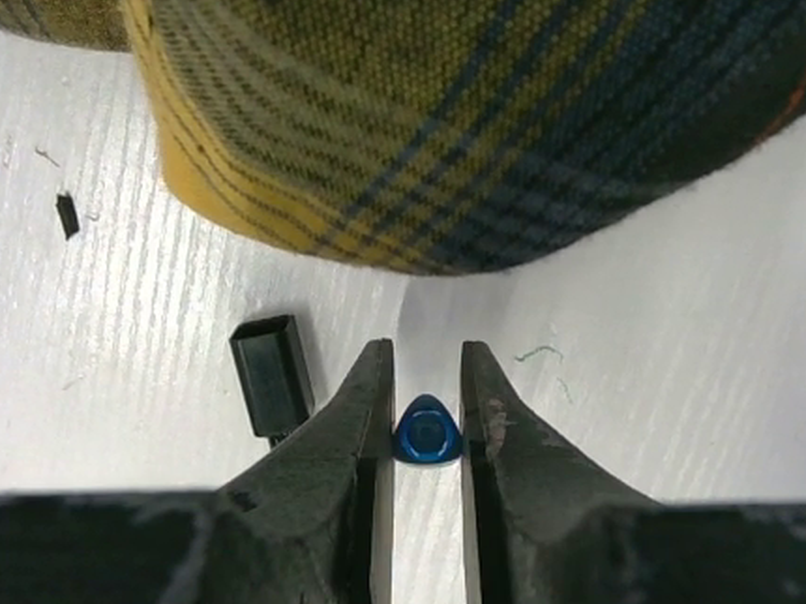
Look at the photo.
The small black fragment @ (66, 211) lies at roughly 154 mm from the camera.
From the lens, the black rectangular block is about 155 mm away.
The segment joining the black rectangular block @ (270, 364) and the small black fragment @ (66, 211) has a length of 54 mm.
